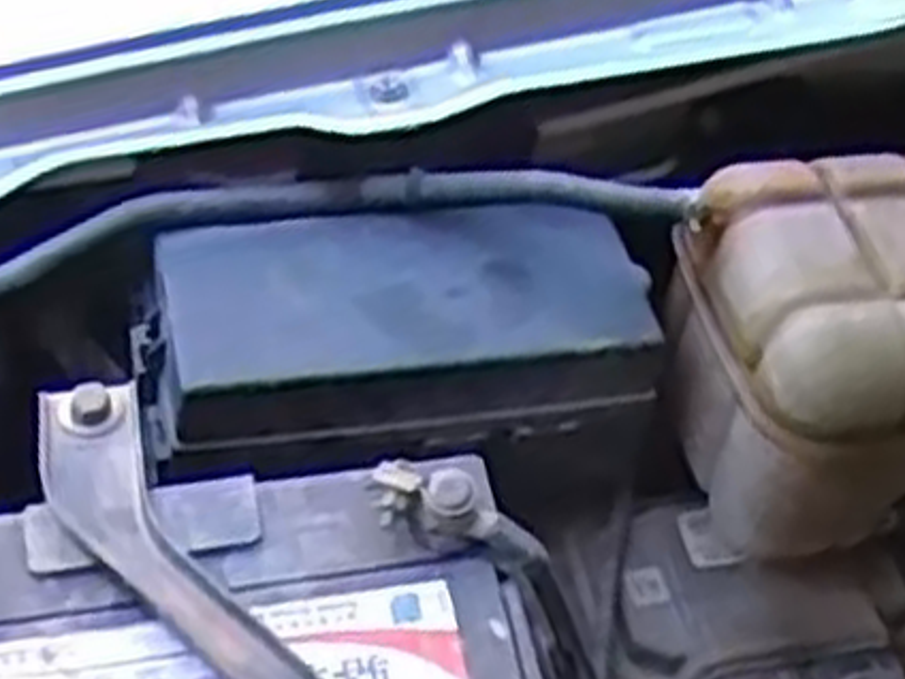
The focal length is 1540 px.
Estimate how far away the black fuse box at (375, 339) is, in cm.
67.5
